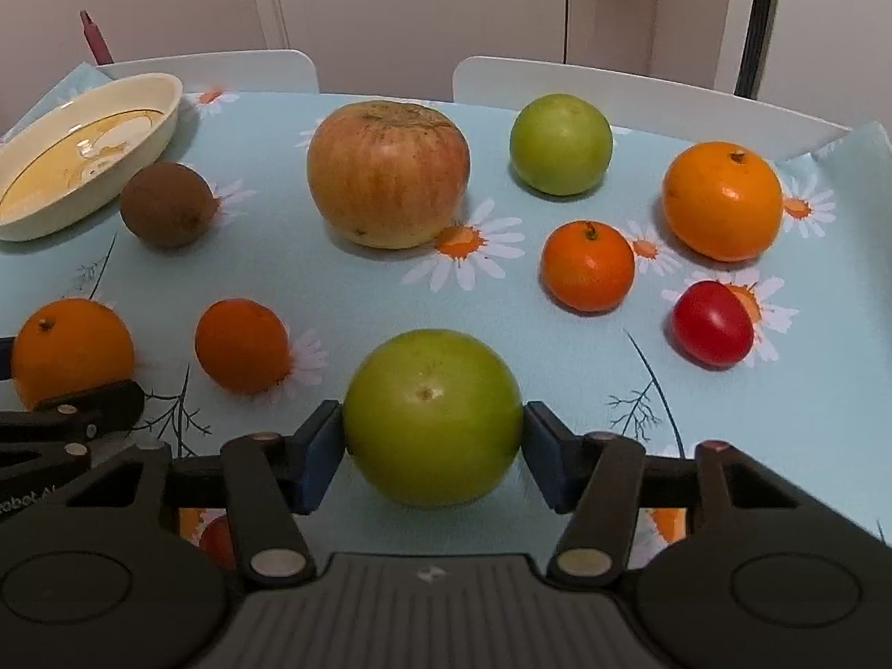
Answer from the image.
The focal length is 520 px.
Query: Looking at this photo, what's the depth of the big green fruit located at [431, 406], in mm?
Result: 116 mm.
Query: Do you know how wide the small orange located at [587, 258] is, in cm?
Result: 3.8 cm.
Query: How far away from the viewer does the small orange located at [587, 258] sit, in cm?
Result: 19.3 cm.
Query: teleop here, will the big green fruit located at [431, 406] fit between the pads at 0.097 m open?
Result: Yes.
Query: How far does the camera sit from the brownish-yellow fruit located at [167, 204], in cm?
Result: 23.7 cm.
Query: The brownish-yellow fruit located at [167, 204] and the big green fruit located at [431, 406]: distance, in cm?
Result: 19.2 cm.
